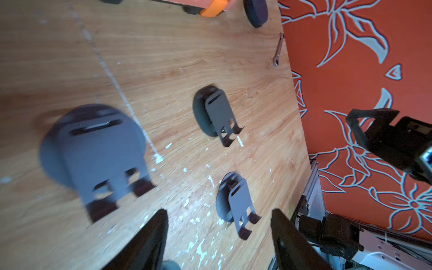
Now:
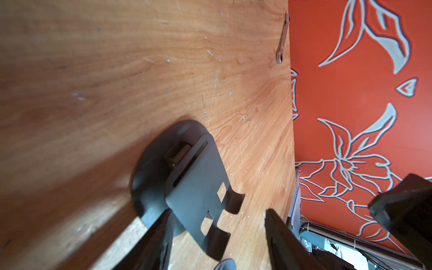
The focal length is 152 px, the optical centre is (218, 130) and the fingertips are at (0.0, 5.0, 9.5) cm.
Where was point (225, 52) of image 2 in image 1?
[231, 57]
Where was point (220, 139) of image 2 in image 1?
[231, 101]
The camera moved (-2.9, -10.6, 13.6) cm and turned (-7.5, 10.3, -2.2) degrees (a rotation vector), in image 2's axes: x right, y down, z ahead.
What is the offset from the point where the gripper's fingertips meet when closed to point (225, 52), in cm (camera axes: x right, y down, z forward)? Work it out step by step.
In image 1: (231, 57)
Lens distortion: small, but non-square pixels can throw off triangulation
Depth ≈ 16.7 cm
Right of the camera ≈ 0.8 cm
Down from the camera ≈ -8.1 cm
From the fingertips = (right, down, depth) − fingertips = (0.8, -8.1, 16.7) − (0.0, 5.0, 9.5) = (0.8, -13.1, 7.2) cm
Between the fingers? no
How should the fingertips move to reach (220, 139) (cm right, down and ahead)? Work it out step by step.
In image 1: (231, 101)
Lens distortion: small
With the camera's turn undone = (231, 101) rotated by (7.5, -10.3, 2.2) degrees = (205, 80)
Parallax in y = 80 − 139 = -59 px
Pixels from centre = 80 − 130 = -50 px
Depth = (focal length × move down − pixels from centre × move ahead) ÷ parallax = (152 × (-10.6) − (-50) × 13.6) ÷ (-59) = (-1611.2 − (-680)) ÷ (-59) = -931.2 ÷ (-59) = 15.8 cm
Right of the camera = (x − centre x) × depth ÷ focal length = (220 − 218) × 15.8 ÷ 152 = 0.2 cm
Down from the camera = (y − centre y) × depth ÷ focal length = (139 − 130) × 15.8 ÷ 152 = 0.9 cm
From the fingertips = (right, down, depth) − fingertips = (0.2, 0.9, 15.8) − (0.0, 5.0, 9.5) = (0.2, -4.1, 6.3) cm
Between the fingers? no
